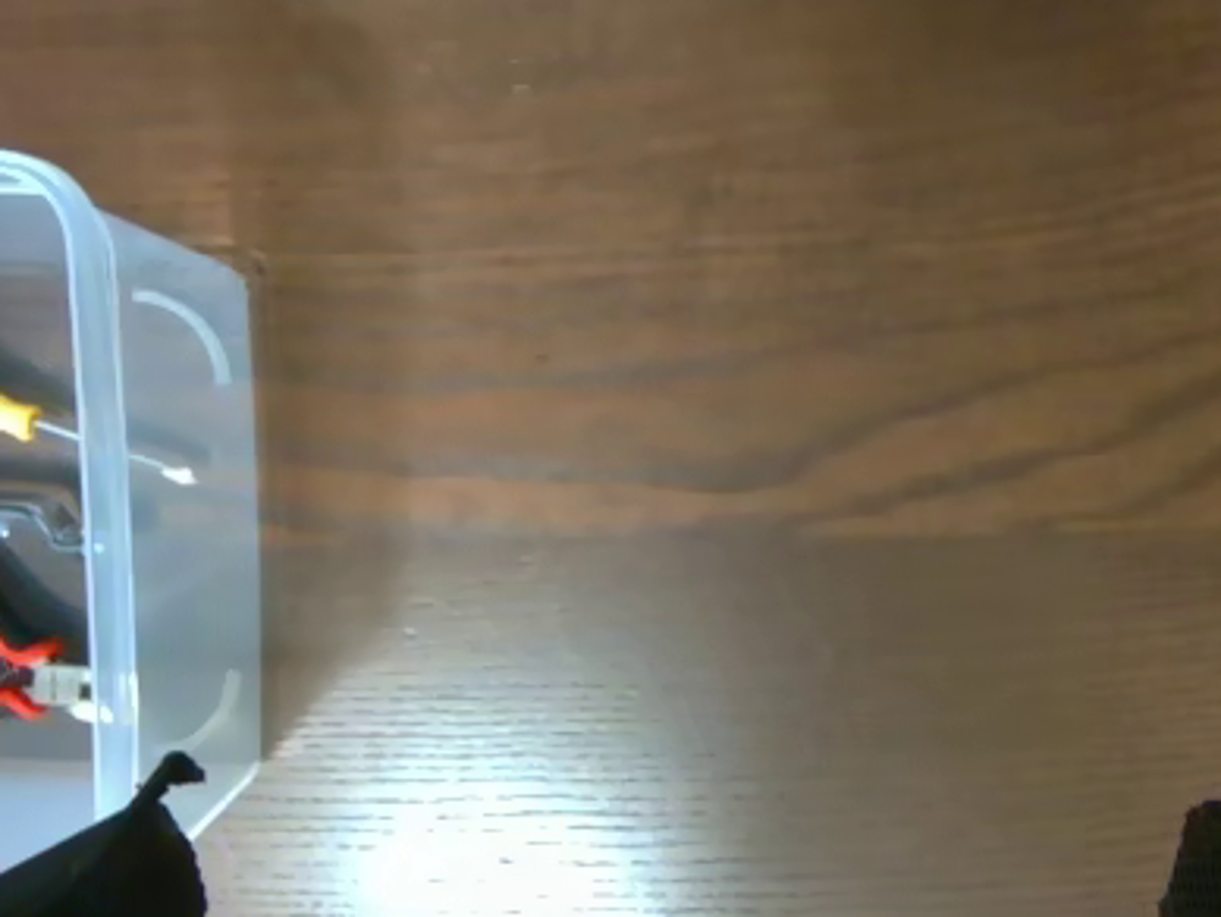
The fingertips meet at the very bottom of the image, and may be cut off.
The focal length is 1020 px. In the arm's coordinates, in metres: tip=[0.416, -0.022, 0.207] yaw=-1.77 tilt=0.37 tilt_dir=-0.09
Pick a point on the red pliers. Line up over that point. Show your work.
Red pliers: pixel (45, 686)
Spot straight below the gripper: (707, 584)
Error right in the image ≈ -0.206 m
Error up in the image ≈ -0.034 m
Image right, in the arm's axes = (cos(yaw), sin(yaw)) = (cos(-1.77), sin(-1.77)) = (-0.198, -0.980)
Image up, in the arm's axes = (-sin(yaw), cos(yaw)) = (0.980, -0.198)
Move = error right * image right + error up * image up = -0.206 * (-0.198, -0.980) + (-0.034) * (0.980, -0.198) = (0.007, 0.209) m
Target = tip + move = (0.416, -0.022) + (0.007, 0.209) = (0.423, 0.187) m
Length of the move = sqrt(0.007^2 + 0.209^2) = 0.209 m
Already lined up (within 0.02 m)? 0.209 >= 0.02, so no
